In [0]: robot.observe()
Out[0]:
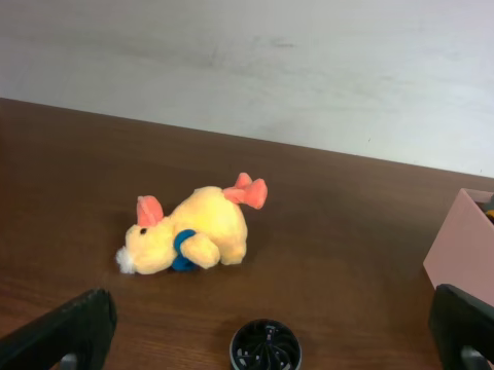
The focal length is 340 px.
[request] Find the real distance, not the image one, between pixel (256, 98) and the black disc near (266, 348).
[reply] 435 millimetres
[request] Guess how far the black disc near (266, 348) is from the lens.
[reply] 236 millimetres
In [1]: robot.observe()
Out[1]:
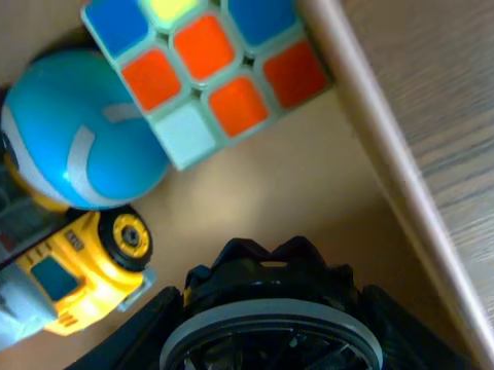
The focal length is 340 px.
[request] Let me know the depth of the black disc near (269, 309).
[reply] 73 millimetres
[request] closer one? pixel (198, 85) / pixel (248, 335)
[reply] pixel (248, 335)
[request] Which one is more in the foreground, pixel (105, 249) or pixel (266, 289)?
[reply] pixel (266, 289)
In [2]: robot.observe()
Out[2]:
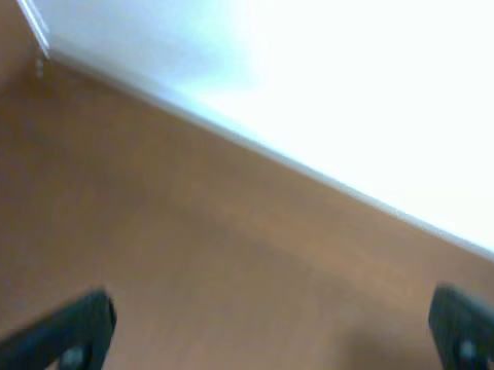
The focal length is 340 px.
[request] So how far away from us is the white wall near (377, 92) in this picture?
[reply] 386 millimetres
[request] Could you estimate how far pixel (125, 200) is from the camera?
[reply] 516 millimetres
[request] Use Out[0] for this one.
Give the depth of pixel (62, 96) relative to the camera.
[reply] 639 millimetres
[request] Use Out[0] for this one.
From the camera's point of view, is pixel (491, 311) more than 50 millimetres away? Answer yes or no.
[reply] yes
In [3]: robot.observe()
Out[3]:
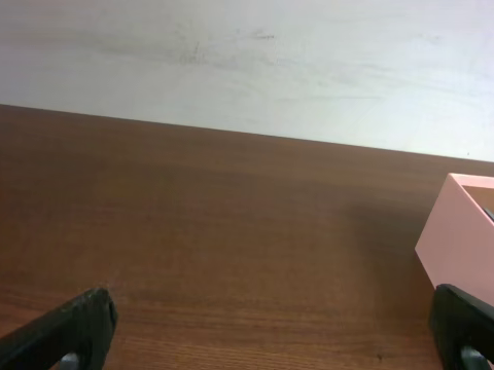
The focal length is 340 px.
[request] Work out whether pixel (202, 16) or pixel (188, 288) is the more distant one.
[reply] pixel (202, 16)
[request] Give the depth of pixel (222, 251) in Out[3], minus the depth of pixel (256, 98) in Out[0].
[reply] -227 millimetres
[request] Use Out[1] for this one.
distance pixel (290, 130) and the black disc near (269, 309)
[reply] 97 millimetres
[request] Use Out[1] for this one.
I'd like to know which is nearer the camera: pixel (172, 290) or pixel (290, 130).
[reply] pixel (172, 290)
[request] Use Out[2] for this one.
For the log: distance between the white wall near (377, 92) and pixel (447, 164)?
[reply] 141 millimetres
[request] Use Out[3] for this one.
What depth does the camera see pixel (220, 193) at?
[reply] 448 millimetres
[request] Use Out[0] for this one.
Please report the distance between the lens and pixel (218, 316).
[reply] 286 millimetres
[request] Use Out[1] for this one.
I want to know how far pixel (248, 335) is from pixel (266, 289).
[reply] 11 millimetres
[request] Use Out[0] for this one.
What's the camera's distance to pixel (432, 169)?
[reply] 588 millimetres
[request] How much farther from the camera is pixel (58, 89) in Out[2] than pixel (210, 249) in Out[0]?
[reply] 307 millimetres
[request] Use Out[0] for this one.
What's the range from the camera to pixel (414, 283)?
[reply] 339 millimetres
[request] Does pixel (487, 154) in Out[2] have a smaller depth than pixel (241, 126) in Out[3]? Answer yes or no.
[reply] yes
